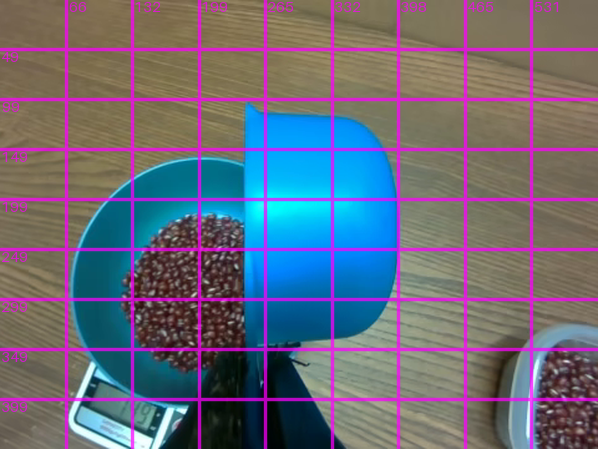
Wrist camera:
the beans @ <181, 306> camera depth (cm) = 30
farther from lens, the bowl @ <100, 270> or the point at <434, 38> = point at <434, 38>
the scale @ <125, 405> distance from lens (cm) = 31
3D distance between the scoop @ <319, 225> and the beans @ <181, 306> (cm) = 24
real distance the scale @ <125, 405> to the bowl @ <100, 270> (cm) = 12
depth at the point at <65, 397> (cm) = 32
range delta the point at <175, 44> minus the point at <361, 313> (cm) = 35
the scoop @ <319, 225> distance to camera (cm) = 9
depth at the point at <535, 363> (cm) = 28
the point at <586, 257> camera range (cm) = 39
